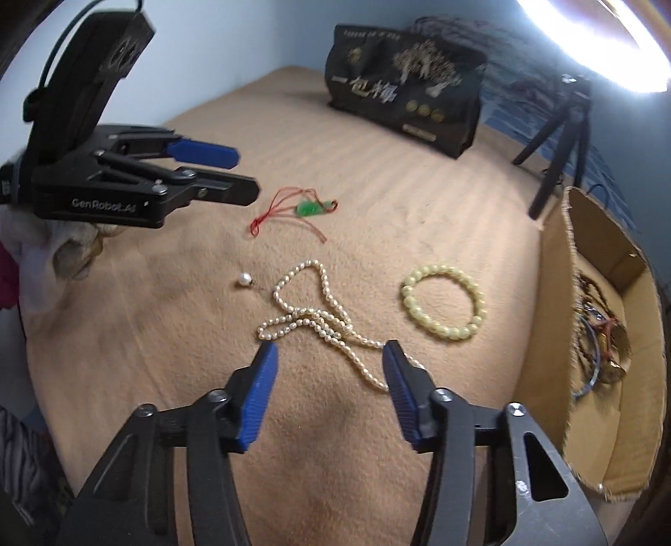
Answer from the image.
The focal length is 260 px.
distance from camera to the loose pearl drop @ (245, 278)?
16.8 cm

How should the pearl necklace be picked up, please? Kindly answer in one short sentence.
Grip the strand gently and lift it slowly so that it doesn't snag or snap.

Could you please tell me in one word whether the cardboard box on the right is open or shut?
Open

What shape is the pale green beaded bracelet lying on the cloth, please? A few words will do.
A round ring

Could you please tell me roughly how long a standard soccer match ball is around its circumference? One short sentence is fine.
A standard size 5 soccer ball is about 68 to 70 centimetres around.

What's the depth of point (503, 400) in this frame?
12.5 cm

